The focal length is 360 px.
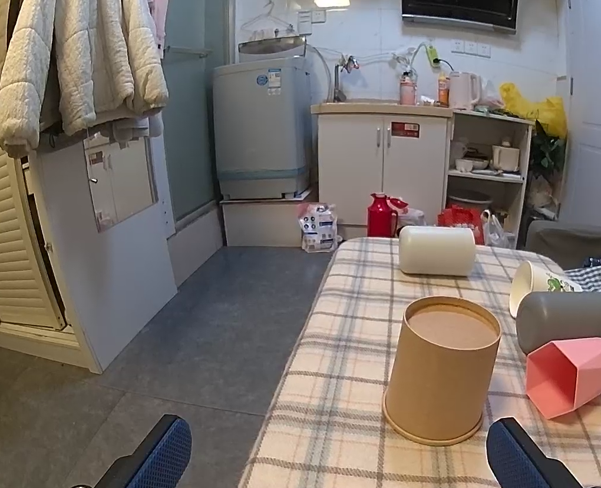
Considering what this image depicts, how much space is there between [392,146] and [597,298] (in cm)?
168.2

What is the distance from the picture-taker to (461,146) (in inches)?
74.25

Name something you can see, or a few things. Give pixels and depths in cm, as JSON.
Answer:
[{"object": "tan cup", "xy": [440, 369], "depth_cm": 21.0}]

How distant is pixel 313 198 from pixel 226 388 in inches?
51.82

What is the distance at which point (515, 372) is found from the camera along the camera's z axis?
29.0 cm

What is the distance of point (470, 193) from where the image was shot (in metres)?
1.965

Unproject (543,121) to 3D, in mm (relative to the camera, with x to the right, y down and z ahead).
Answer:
(1343, -786, 1666)

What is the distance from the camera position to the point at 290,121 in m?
1.834

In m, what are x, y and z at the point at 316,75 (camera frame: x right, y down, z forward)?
(0.073, -1.099, 2.161)

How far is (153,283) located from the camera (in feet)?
4.697

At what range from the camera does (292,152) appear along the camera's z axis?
1.895 meters

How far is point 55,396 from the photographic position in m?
0.966

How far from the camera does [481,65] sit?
190.3cm

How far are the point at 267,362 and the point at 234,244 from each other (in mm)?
1145

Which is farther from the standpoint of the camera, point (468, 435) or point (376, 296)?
point (376, 296)

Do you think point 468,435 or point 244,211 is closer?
point 468,435

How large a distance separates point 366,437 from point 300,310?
1.172 meters

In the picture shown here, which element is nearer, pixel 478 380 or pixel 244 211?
pixel 478 380
